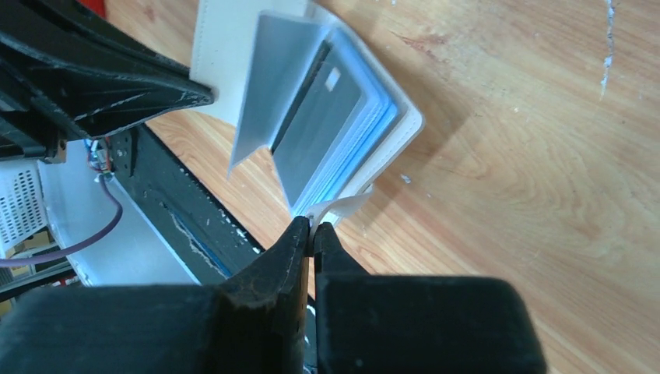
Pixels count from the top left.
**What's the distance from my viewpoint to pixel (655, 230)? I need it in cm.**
Around 12.9 centimetres.

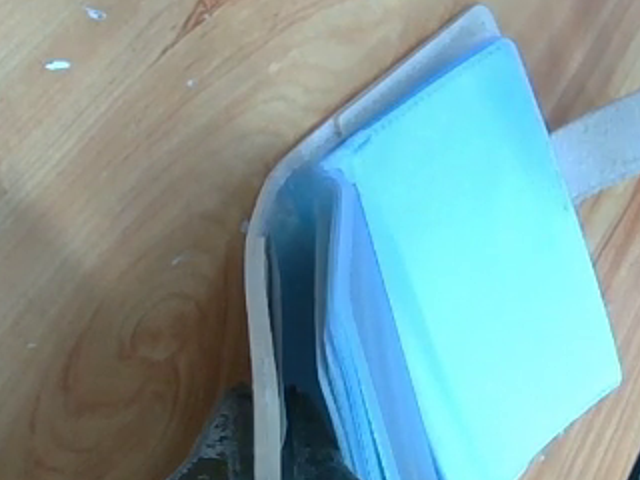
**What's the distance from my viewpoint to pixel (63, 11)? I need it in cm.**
Around 13.4 centimetres.

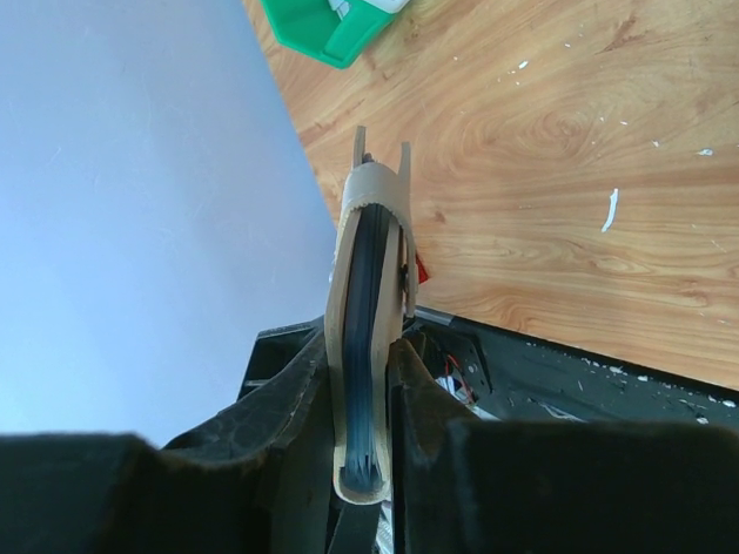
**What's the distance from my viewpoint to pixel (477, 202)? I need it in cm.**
Around 42.3 centimetres.

